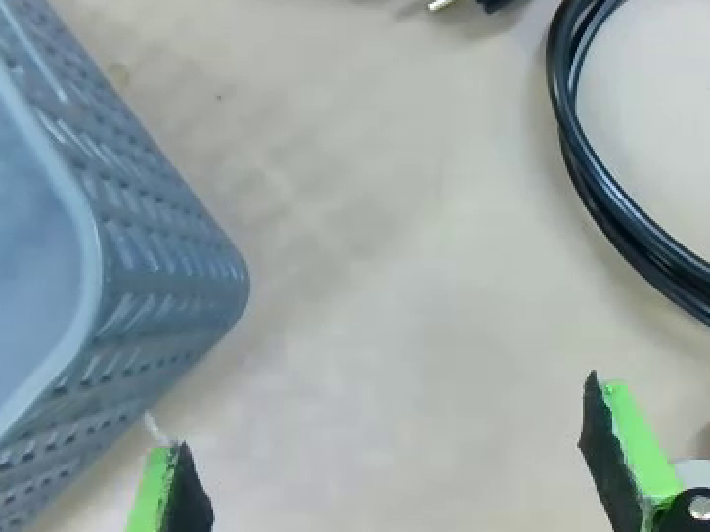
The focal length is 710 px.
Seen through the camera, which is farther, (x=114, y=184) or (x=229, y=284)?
(x=229, y=284)

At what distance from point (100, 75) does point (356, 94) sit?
0.329 ft

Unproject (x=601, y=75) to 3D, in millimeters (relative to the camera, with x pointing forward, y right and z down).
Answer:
(236, 87, -68)

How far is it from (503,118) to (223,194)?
0.104 metres

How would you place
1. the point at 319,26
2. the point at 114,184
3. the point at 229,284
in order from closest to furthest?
the point at 114,184 → the point at 229,284 → the point at 319,26

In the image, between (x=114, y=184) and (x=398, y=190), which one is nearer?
(x=114, y=184)

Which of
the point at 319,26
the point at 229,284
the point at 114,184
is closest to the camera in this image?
the point at 114,184

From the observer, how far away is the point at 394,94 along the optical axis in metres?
0.247

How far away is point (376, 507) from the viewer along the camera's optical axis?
0.243 metres

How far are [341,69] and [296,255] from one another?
0.227 ft

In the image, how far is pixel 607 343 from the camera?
233mm

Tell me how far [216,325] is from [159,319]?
0.061m

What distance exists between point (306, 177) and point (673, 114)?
134mm

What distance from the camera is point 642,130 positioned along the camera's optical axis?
233mm

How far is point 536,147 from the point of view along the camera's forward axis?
0.239 metres

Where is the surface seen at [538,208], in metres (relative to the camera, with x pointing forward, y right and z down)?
(0.238, 0.063, -0.020)

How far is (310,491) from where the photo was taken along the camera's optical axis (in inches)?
9.70

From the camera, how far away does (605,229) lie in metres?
0.223

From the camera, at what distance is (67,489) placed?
256 millimetres

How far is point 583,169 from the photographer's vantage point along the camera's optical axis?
0.723 feet

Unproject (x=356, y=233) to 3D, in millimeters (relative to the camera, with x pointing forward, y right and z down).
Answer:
(247, 1, -11)

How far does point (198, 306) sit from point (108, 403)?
0.039 m

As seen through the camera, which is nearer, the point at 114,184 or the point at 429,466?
the point at 114,184
